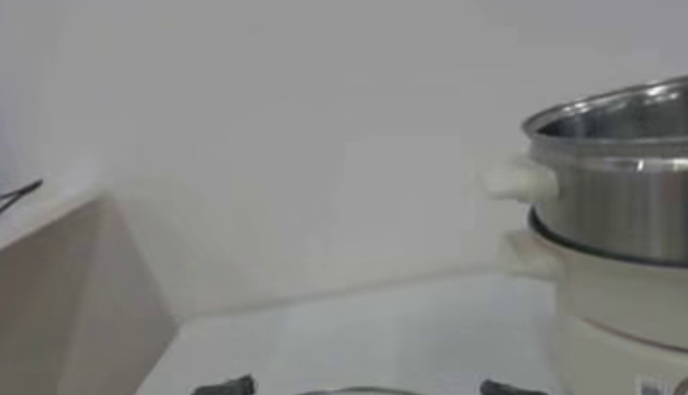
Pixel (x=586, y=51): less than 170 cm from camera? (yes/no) Yes.
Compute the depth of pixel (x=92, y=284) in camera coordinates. 80.4 cm.
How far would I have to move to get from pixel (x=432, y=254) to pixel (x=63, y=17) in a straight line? 54.0 cm.
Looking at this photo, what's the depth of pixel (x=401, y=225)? 76.0 cm.
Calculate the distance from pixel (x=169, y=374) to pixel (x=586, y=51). 60.8 cm.
